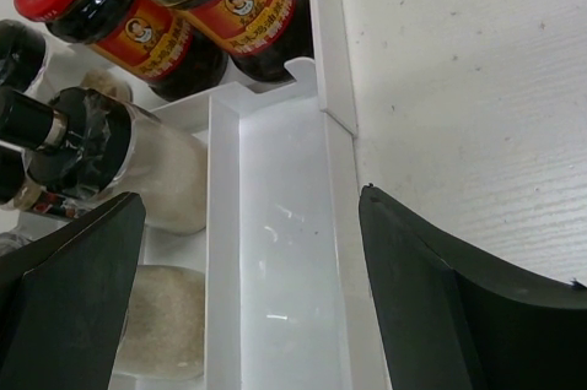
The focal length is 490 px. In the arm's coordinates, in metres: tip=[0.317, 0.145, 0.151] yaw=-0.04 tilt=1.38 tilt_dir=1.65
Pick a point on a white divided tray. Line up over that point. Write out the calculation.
White divided tray: at (292, 348)
Going straight down, the gripper lands at: (393, 271)
Gap right in the picture ≈ -0.060 m
Gap up in the picture ≈ -0.033 m
Picture right, in the arm's axes = (cos(yaw), sin(yaw)) = (cos(-0.04), sin(-0.04)) = (0.999, -0.040)
Picture up, in the arm's axes = (-sin(yaw), cos(yaw)) = (0.040, 0.999)
Move = gap right × picture right + gap up × picture up = -0.060 × (0.999, -0.040) + (-0.033) × (0.040, 0.999) = (-0.061, -0.031) m
Goal = tip + move = (0.317, 0.145) + (-0.061, -0.031) = (0.256, 0.114) m
Length of the move = √((-0.061)² + (-0.031)²) = 0.068 m
Already lined up (within 0.02 m)? 0.068 ≥ 0.02, so no
